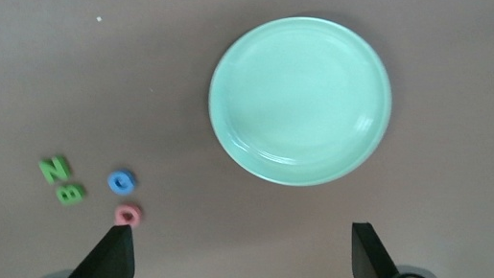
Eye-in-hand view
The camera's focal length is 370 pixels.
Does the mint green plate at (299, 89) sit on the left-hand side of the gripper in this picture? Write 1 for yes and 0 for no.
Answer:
0
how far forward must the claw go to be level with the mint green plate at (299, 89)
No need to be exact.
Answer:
about 27 cm
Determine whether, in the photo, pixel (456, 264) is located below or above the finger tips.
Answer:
below
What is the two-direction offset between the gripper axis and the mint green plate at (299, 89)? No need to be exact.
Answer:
5 cm to the right, then 4 cm up
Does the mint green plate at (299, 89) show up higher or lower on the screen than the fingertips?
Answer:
higher
